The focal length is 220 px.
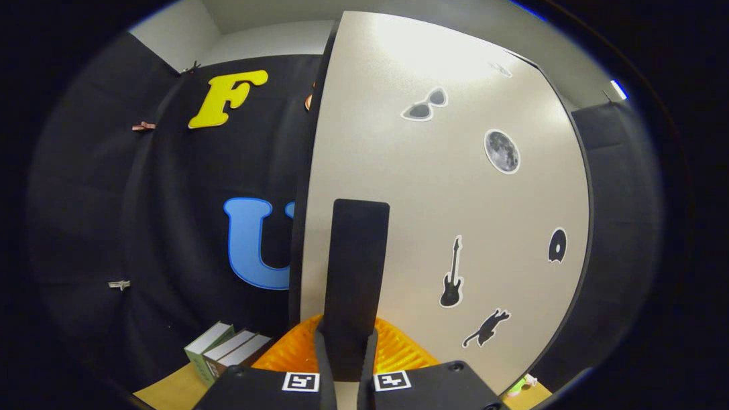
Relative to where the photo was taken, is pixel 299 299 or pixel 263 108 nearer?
pixel 299 299

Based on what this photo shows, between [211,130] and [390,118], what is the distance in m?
0.729

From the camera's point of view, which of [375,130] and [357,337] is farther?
[375,130]

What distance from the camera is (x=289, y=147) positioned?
60.7 centimetres

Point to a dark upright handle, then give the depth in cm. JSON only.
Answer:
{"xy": [354, 272], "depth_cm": 10.7}

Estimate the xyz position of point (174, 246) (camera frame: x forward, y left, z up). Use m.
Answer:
(0.515, 0.649, -0.151)

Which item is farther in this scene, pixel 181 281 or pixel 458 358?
pixel 181 281

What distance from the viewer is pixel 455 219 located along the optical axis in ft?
0.504

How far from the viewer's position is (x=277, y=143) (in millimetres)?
600

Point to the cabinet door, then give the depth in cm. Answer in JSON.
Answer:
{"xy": [448, 193], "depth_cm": 15.6}

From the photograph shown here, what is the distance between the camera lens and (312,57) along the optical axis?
26.12 inches

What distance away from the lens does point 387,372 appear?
0.065 m

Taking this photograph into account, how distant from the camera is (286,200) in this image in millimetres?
594

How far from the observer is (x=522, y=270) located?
152 mm

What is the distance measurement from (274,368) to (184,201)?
2.478 ft

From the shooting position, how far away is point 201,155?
568 millimetres

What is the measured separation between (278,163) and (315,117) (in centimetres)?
48.7

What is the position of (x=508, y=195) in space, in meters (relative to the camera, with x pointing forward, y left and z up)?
(0.160, -0.128, 0.011)

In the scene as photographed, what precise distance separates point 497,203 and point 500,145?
0.064 metres
